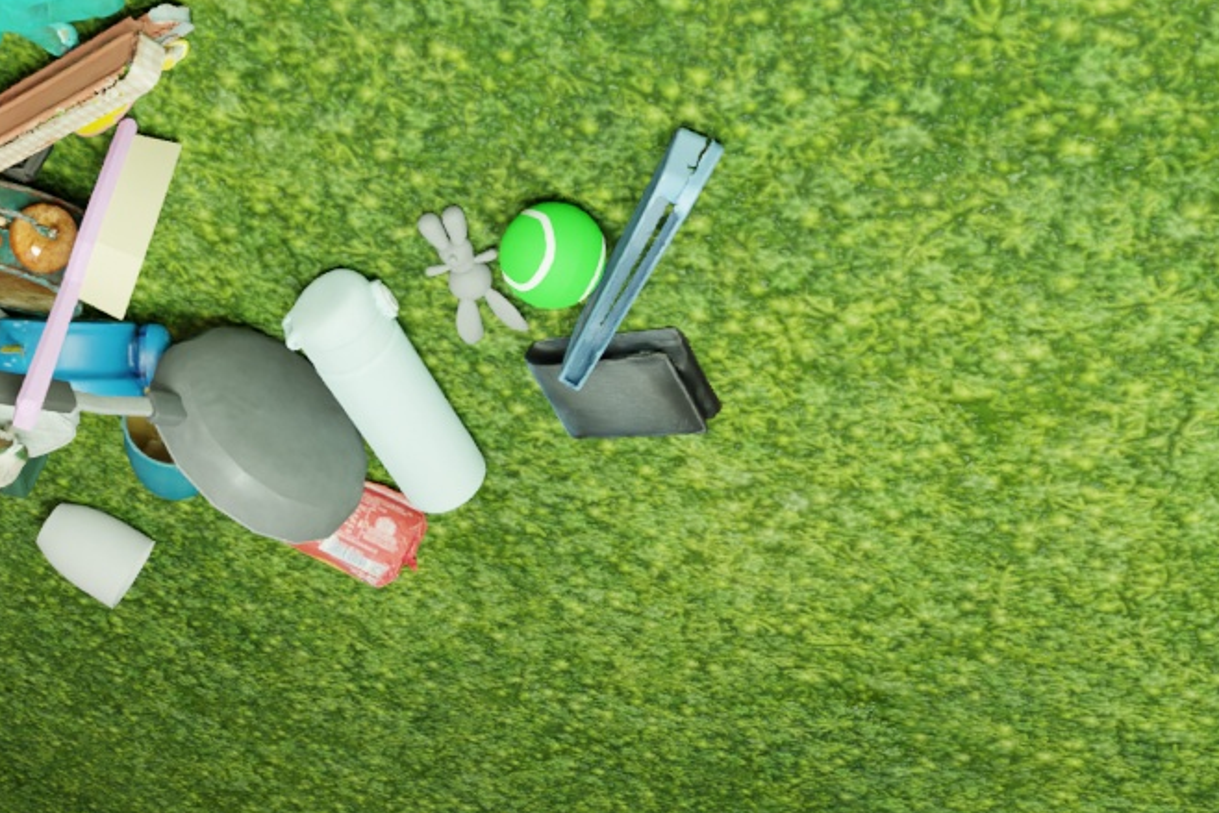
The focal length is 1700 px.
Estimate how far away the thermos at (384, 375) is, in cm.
121.1
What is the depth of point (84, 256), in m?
1.055
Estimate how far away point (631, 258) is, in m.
1.014
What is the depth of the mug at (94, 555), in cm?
155.7
